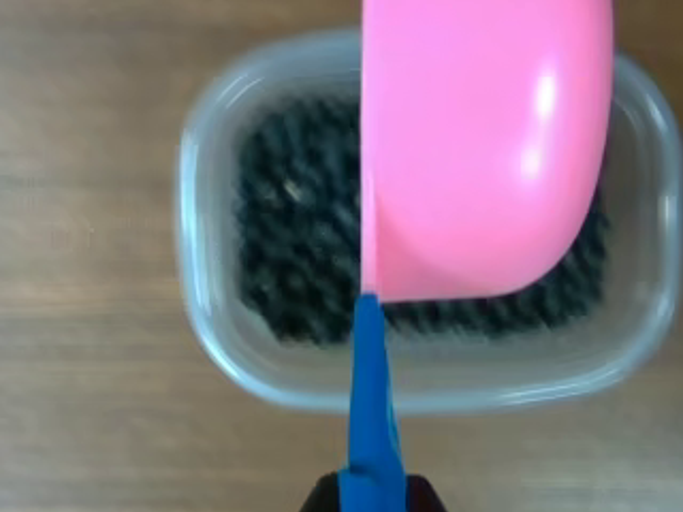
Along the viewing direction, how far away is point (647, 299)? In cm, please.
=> About 22.8 centimeters
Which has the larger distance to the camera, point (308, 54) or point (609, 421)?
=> Point (609, 421)
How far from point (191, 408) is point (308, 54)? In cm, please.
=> About 16.1 centimeters
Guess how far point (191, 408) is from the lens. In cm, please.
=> About 29.6 centimeters
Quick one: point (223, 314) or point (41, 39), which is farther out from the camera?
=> Point (41, 39)
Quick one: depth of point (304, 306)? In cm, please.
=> About 25.3 centimeters
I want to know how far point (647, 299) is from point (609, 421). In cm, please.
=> About 10.0 centimeters
